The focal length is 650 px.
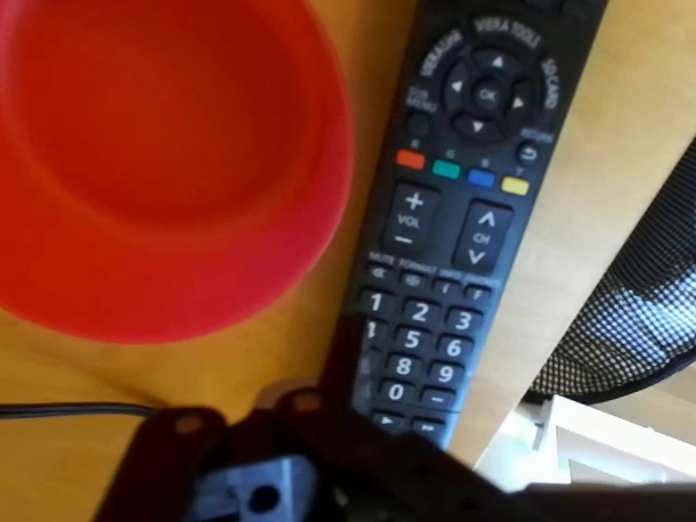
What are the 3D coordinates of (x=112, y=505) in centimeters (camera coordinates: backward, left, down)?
(-9.2, 3.2, 3.3)

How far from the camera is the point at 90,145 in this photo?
0.213m

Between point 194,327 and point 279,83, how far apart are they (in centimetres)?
7.7

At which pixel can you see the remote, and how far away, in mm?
(470,167), 187 mm

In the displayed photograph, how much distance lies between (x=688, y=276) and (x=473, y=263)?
506 mm

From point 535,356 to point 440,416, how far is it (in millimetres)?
45

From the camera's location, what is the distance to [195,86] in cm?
20.4

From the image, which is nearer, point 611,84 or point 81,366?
point 611,84

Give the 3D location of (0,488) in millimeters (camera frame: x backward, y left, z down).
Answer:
(-274, 136, 90)

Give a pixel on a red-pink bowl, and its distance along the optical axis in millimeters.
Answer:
(157, 124), 209 millimeters

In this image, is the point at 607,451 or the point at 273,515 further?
the point at 607,451

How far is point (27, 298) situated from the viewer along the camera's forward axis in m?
0.190

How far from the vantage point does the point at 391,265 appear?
0.201m

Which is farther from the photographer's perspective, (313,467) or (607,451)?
(607,451)

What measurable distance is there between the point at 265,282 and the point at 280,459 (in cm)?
8.5

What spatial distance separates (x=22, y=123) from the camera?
21.0 centimetres

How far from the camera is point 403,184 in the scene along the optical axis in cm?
19.0

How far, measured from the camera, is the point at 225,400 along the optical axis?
0.825ft

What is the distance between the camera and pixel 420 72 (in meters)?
0.177
